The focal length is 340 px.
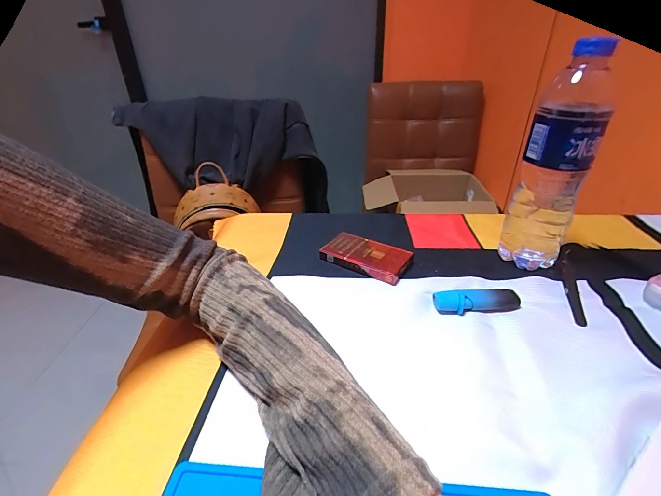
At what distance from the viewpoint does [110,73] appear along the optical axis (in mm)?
1522

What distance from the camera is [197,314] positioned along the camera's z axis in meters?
0.298

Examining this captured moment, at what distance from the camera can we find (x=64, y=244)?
0.721ft

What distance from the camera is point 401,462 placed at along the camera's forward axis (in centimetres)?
17.1

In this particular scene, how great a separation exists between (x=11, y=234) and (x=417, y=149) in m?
1.362

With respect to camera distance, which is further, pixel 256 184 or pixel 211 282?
pixel 256 184

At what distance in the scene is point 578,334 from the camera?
0.312 meters

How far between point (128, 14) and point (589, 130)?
1705 millimetres

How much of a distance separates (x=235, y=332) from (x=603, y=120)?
363mm

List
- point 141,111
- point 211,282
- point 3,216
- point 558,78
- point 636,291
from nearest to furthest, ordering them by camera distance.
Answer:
1. point 3,216
2. point 211,282
3. point 558,78
4. point 636,291
5. point 141,111

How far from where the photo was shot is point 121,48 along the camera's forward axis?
147.2cm

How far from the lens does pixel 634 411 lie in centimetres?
23.8

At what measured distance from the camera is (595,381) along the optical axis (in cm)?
26.5

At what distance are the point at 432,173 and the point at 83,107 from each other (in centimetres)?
159.2

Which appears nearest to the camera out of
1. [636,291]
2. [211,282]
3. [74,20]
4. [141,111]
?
[211,282]

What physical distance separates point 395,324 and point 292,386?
0.167 meters

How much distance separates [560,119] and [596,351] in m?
0.210

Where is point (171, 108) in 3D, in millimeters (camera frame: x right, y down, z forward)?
(-384, -336, 827)

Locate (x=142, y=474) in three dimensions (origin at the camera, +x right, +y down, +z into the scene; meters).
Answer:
(-0.162, 0.195, 0.295)

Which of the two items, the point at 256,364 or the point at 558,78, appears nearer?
the point at 256,364

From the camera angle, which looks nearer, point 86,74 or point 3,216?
point 3,216

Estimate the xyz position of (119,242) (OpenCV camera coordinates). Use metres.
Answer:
(-0.151, -0.004, 0.246)

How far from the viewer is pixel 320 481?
0.626 feet
